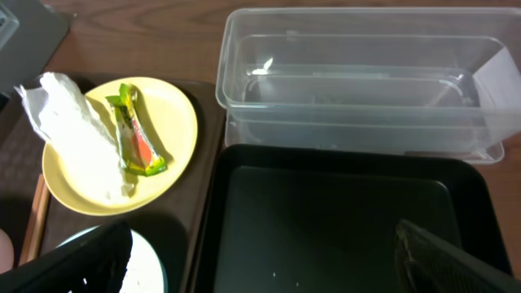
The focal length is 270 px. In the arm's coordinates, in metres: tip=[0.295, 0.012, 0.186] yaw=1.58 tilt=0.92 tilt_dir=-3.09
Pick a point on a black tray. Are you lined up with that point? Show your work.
Black tray: at (342, 220)
Spot straight below the gripper: (269, 271)
Offset right in the picture ≈ 0.079 m
Offset up in the picture ≈ 0.050 m
Picture right, in the arm's axes = (cos(yaw), sin(yaw)) = (cos(1.58), sin(1.58)) = (-0.009, 1.000)
Picture up, in the arm's axes = (-sin(yaw), cos(yaw)) = (-1.000, -0.009)
Move = offset right × picture right + offset up × picture up = 0.079 × (-0.009, 1.000) + 0.050 × (-1.000, -0.009) = (-0.051, 0.079) m
Target = tip + move = (0.295, 0.012) + (-0.051, 0.079) = (0.244, 0.091) m
Distance to move = √((-0.051)² + 0.079²) = 0.094 m
Lined up (within 0.02 m)? 0.094 ≥ 0.02, so no
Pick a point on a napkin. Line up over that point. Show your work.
Napkin: at (69, 123)
Spot straight below the gripper: (269, 271)
Offset right in the picture ≈ -0.241 m
Offset up in the picture ≈ 0.160 m
Picture right, in the arm's axes = (cos(yaw), sin(yaw)) = (cos(1.58), sin(1.58)) = (-0.009, 1.000)
Picture up, in the arm's axes = (-sin(yaw), cos(yaw)) = (-1.000, -0.009)
Move = offset right × picture right + offset up × picture up = -0.241 × (-0.009, 1.000) + 0.160 × (-1.000, -0.009) = (-0.158, -0.242) m
Target = tip + move = (0.295, 0.012) + (-0.158, -0.242) = (0.137, -0.230) m
Distance to move = √((-0.158)² + (-0.242)²) = 0.289 m
Lined up before the move (within 0.02 m)? 0.289 ≥ 0.02, so no
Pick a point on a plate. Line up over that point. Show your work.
Plate: at (175, 114)
Spot straight below the gripper: (269, 271)
Offset right in the picture ≈ -0.120 m
Offset up in the picture ≈ 0.185 m
Picture right, in the arm's axes = (cos(yaw), sin(yaw)) = (cos(1.58), sin(1.58)) = (-0.009, 1.000)
Picture up, in the arm's axes = (-sin(yaw), cos(yaw)) = (-1.000, -0.009)
Move = offset right × picture right + offset up × picture up = -0.120 × (-0.009, 1.000) + 0.185 × (-1.000, -0.009) = (-0.184, -0.122) m
Target = tip + move = (0.295, 0.012) + (-0.184, -0.122) = (0.111, -0.110) m
Distance to move = √((-0.184)² + (-0.122)²) = 0.221 m
Lined up before the move (within 0.02 m)? 0.221 ≥ 0.02, so no
